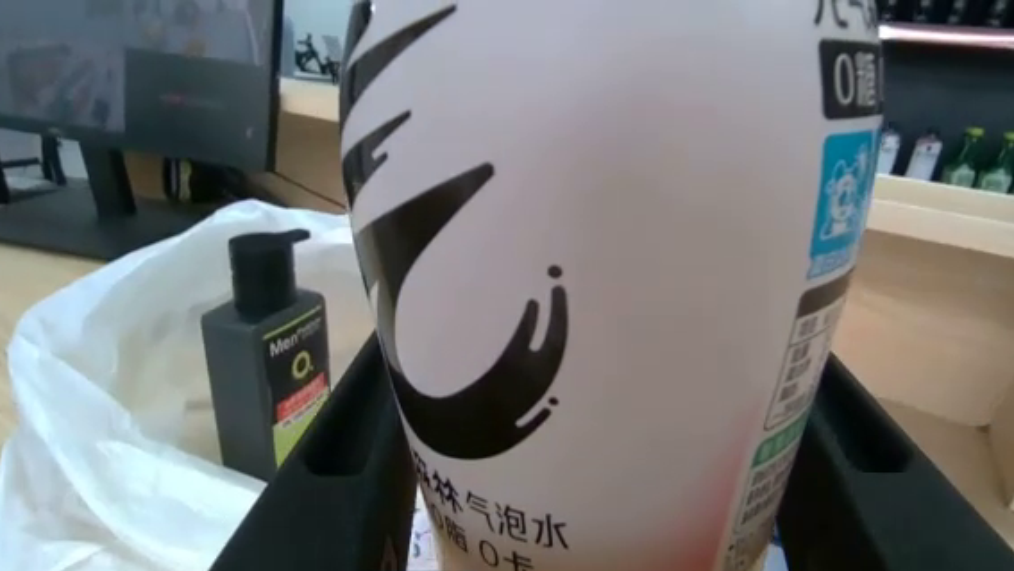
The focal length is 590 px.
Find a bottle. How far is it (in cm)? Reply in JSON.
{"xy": [599, 285], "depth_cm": 5.8}
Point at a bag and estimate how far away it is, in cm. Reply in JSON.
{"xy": [99, 412], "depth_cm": 28.2}
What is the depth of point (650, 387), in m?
0.063
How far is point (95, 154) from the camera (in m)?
0.637
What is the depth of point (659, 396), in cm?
6.4
